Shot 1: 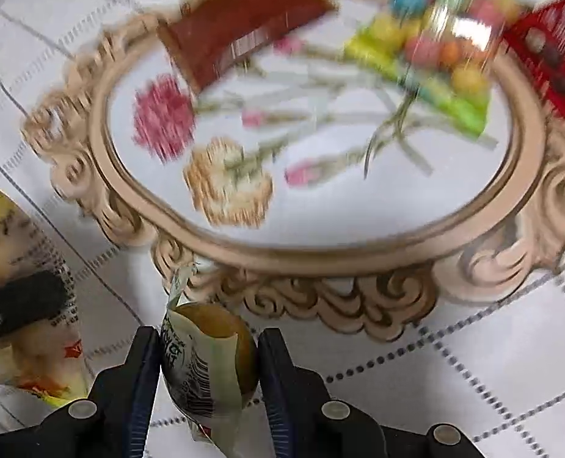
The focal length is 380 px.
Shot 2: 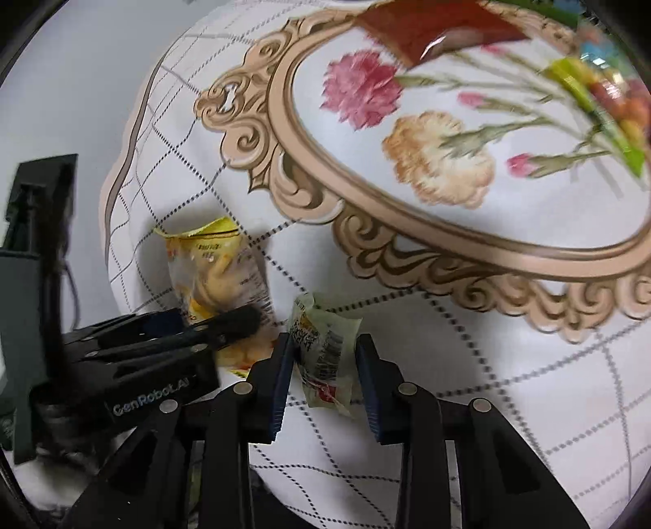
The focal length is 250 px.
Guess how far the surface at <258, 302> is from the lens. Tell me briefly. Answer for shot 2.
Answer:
145 millimeters or so.
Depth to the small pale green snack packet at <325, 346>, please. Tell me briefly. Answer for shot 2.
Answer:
Maybe 105 millimeters.
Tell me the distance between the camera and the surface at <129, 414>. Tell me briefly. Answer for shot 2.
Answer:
I'd estimate 60 millimeters.
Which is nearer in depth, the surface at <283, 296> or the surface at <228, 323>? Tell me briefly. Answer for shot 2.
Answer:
The surface at <228, 323>.
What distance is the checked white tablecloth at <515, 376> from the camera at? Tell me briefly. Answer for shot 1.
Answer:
Roughly 136 millimeters from the viewpoint.
